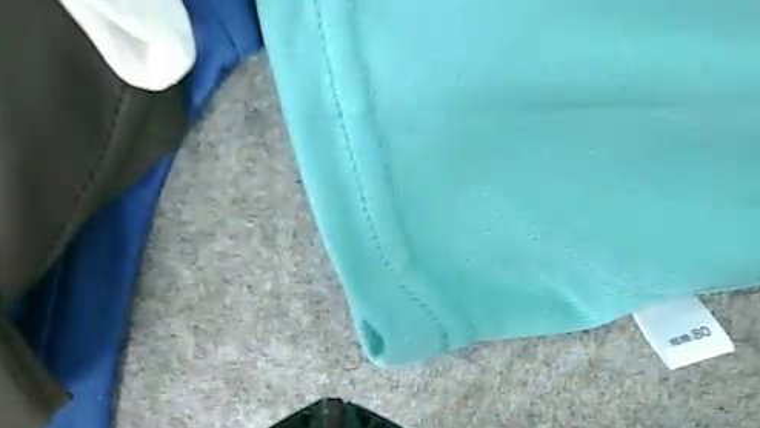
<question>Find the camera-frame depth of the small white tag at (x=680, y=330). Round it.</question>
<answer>roughly 7 inches</answer>
